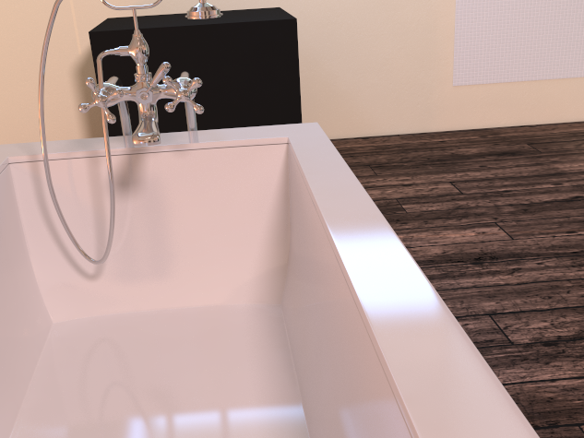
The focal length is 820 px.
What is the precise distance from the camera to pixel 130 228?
187 cm

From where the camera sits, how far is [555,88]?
16.2ft

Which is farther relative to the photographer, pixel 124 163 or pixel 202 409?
pixel 124 163

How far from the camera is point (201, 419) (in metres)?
1.42

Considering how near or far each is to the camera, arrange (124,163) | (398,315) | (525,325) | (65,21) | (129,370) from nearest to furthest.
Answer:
(398,315) < (129,370) < (124,163) < (525,325) < (65,21)

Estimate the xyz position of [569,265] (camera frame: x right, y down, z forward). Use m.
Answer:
(0.95, 0.16, 2.82)

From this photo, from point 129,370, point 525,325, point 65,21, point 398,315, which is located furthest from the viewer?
point 65,21

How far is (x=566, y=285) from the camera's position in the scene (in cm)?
265

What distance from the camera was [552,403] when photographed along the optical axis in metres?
1.97

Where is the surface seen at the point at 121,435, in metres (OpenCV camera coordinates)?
(-0.30, 0.37, 1.38)

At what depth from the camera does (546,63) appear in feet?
16.0

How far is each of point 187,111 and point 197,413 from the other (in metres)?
0.82

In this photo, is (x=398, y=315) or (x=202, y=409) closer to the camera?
(x=398, y=315)

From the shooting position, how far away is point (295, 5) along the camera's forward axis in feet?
15.2

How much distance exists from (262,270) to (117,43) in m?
1.94

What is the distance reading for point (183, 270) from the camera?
1.89m

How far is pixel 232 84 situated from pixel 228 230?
183cm

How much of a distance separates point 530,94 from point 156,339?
3749 mm

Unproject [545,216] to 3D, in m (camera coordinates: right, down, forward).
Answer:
(1.02, -0.01, 3.33)

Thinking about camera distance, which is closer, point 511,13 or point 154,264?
point 154,264

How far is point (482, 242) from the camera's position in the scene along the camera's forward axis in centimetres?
307

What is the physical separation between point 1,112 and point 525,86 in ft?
9.90

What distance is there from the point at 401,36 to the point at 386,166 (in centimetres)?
93
